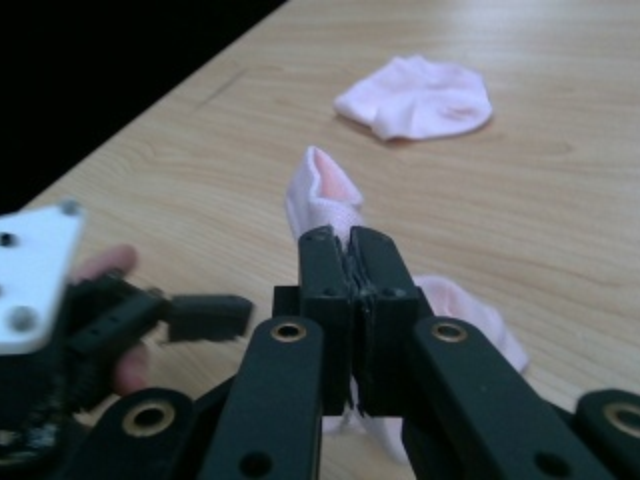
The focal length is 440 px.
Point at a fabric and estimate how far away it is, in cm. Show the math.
Location: (419, 101)
Endpoints: (339, 98), (487, 98)
Size in the image = 487 - 339 = 148 px
True size ≈ 11.3 cm
Distance from the camera = focal length * true size / size in the image = 440 * 11.3 / 148 = 33.6 cm
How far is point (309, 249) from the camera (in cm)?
9.7
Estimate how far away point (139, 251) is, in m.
0.33
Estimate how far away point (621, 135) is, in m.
0.27
